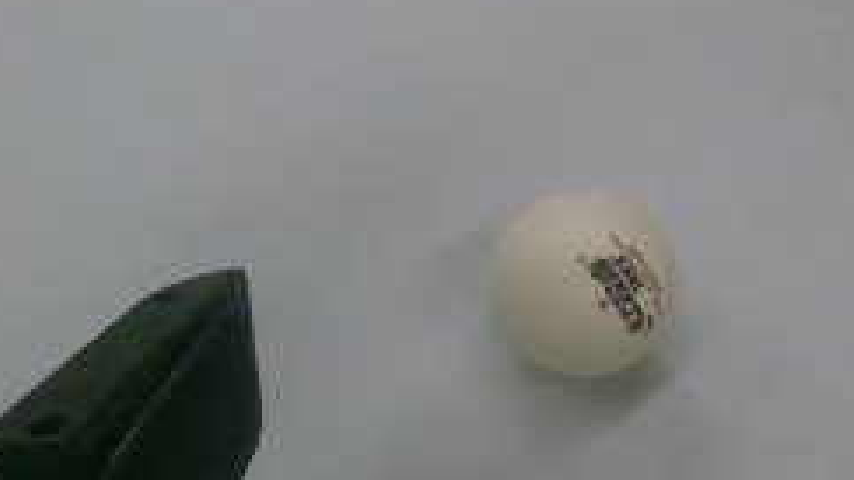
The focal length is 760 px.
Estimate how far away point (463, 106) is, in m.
0.22
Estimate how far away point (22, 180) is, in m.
0.19
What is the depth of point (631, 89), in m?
0.23
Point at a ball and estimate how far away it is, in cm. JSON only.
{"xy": [586, 282], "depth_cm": 14.5}
